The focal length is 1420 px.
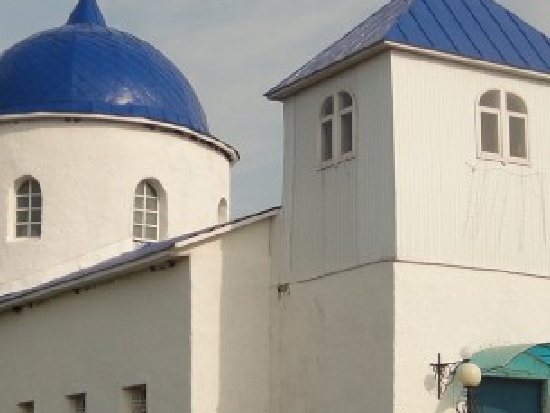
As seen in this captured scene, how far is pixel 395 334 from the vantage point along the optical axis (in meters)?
18.4

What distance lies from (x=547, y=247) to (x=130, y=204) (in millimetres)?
10743

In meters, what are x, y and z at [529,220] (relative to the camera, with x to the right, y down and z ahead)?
(3.55, 0.20, 19.90)

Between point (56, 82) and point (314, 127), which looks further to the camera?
point (56, 82)

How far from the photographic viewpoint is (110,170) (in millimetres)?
28254

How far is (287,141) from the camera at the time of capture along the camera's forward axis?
2137 centimetres

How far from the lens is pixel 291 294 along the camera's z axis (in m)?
20.5

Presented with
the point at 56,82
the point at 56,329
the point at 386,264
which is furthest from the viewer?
the point at 56,82

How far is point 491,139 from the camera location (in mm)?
19996

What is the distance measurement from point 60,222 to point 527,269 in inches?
453

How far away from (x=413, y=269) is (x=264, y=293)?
9.45 ft

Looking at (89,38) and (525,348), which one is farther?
(89,38)

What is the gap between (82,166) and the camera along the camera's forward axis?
28.2 m

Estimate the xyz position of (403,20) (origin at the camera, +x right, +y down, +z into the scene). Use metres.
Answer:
(1.78, -2.58, 19.76)

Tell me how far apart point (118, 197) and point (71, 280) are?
17.4ft

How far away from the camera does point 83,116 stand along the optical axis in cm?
2817

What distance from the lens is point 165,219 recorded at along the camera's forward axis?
28.8 m

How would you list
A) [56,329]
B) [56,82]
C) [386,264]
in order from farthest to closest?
[56,82] > [56,329] > [386,264]

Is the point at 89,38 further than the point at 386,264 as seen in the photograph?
Yes

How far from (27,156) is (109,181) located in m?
1.77

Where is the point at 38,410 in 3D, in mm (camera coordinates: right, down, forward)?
(-4085, 3524, 24413)

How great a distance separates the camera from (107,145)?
28.3m

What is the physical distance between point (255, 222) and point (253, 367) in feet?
6.94
